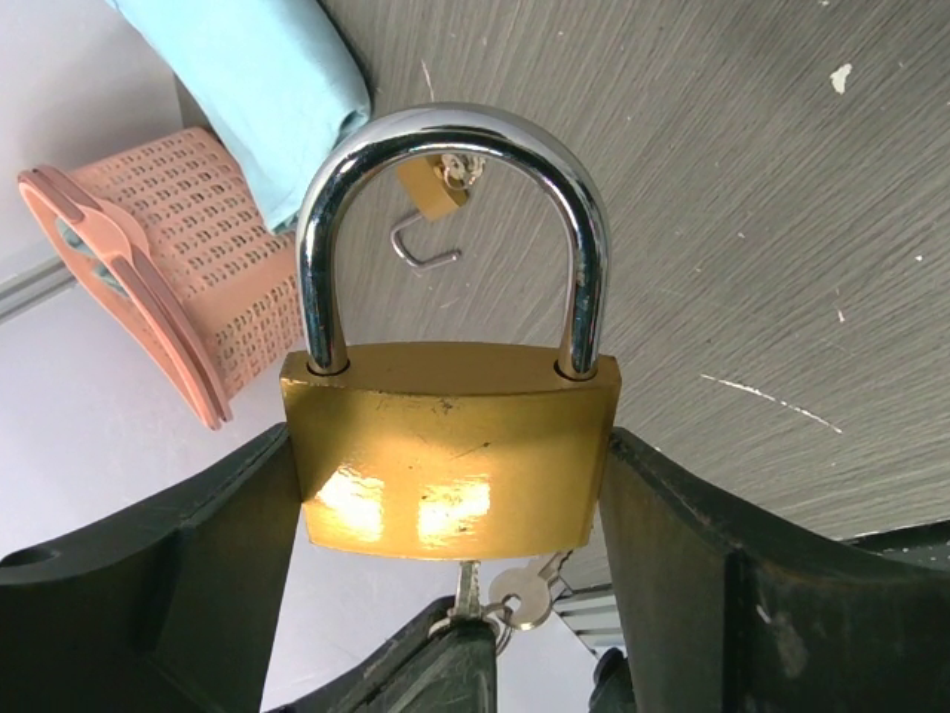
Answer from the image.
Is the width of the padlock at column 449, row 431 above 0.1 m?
Nope.
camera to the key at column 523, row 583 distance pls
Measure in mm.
Roughly 189 mm.
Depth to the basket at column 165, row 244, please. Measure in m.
Roughly 0.583 m.
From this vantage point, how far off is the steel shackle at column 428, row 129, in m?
Roughly 0.100 m.
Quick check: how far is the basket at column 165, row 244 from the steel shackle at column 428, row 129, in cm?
Roughly 55.6 cm.
